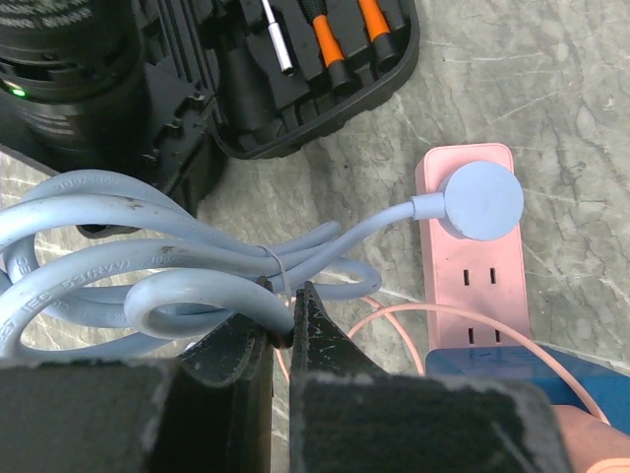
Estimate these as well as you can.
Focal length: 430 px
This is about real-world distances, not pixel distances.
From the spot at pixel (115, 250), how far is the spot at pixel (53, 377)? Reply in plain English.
The spot at pixel (53, 377) lies at a distance from the spot at pixel (115, 250) of about 85 mm.

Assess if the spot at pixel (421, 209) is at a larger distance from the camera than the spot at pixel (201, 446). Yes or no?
yes

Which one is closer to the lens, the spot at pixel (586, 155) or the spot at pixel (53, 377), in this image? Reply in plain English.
Between the spot at pixel (586, 155) and the spot at pixel (53, 377), the lens is nearest to the spot at pixel (53, 377).

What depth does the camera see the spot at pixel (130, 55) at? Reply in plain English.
The z-distance from the camera to the spot at pixel (130, 55) is 163 mm.

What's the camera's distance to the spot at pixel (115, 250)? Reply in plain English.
The spot at pixel (115, 250) sits 111 mm from the camera.

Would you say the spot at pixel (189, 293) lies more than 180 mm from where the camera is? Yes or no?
no

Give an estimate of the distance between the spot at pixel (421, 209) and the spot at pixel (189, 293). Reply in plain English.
The straight-line distance between the spot at pixel (421, 209) and the spot at pixel (189, 293) is 120 mm.

